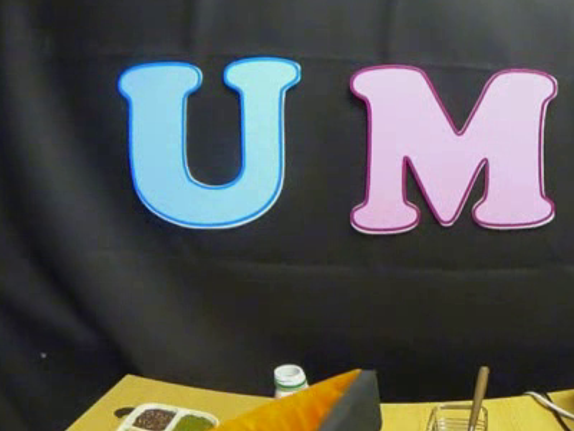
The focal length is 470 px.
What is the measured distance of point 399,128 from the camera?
0.73m

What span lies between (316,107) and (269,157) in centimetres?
12.4

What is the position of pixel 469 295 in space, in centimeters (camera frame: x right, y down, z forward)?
(30.9, 16.4, 74.8)

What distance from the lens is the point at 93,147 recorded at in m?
0.83

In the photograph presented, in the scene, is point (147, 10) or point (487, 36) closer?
point (487, 36)

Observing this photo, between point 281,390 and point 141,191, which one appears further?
point 141,191

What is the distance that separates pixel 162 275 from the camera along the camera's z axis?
84.8 cm

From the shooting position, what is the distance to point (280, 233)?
79.9 centimetres

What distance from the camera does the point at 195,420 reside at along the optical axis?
69.4 cm

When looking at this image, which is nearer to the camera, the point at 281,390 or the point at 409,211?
the point at 281,390

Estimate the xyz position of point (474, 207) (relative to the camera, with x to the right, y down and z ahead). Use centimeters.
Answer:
(31.1, -1.3, 72.1)

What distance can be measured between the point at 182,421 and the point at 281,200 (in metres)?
0.46

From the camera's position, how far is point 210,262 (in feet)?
2.73

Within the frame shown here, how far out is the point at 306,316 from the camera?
816 millimetres

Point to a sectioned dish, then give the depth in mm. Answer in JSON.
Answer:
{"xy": [161, 423], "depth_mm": 681}

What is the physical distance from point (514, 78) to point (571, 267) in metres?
0.40

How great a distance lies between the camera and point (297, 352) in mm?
831

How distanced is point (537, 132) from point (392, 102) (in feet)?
0.85
